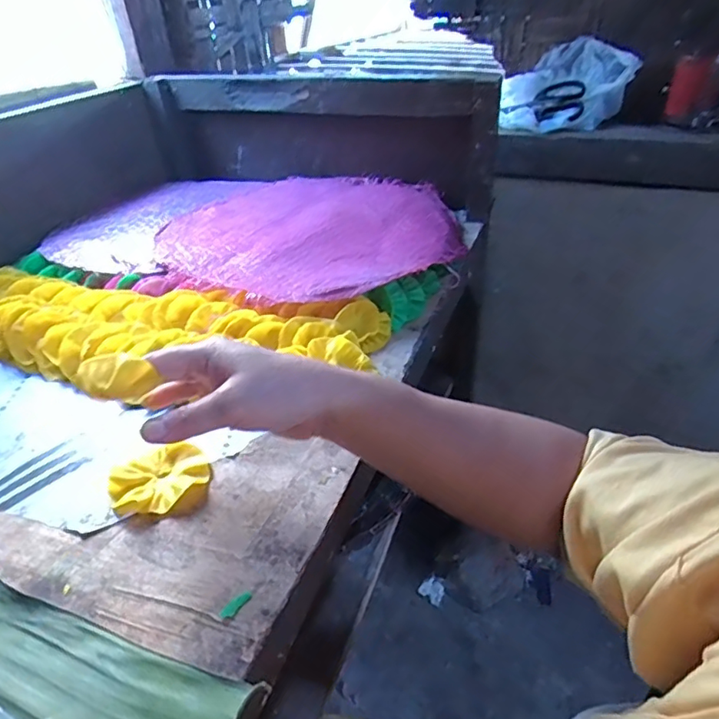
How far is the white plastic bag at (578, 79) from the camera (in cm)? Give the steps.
Edges: (503, 80), (633, 79)
Actual size ~ 17.9 cm
Size in pixels = sqrt((633 - 503)**2 + (80 - 79)**2) = 130 px
Focal length ~ 550 px
Depth = focal length * actual size / size in pixels = 550 * 17.9 / 130 = 75.7 cm
